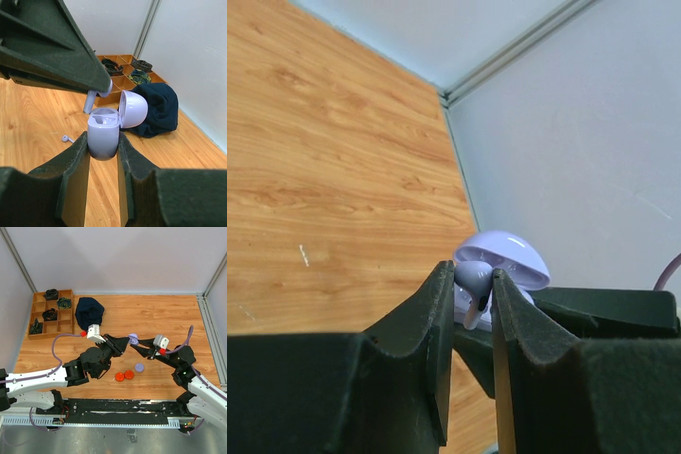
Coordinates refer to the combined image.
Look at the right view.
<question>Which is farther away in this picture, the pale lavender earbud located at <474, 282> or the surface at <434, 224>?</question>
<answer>the surface at <434, 224></answer>
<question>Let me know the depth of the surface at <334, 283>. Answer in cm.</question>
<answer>44.7 centimeters</answer>
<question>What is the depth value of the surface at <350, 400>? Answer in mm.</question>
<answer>37 millimeters</answer>
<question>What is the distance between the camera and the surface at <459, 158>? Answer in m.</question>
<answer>0.897 meters</answer>
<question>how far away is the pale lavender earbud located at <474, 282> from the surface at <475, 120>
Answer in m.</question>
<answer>0.795 meters</answer>
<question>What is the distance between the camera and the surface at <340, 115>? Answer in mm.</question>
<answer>571 millimeters</answer>
